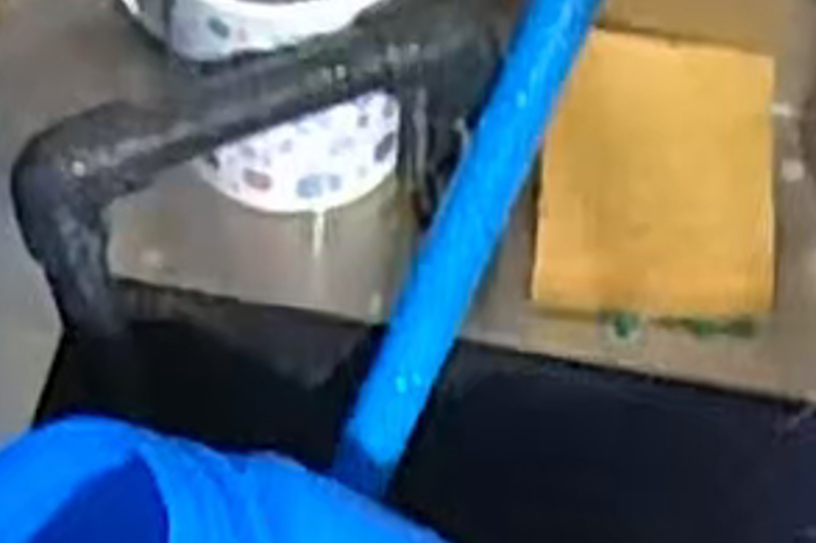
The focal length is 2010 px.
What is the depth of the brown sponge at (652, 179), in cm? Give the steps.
Endpoints: (652, 34), (652, 323)
Physical size ~ 9.3 cm
Size in pixels = 323 - 34 = 289 px
Distance from the camera = focal length * physical size / size in pixels = 2010 * 9.3 / 289 = 64.7 cm
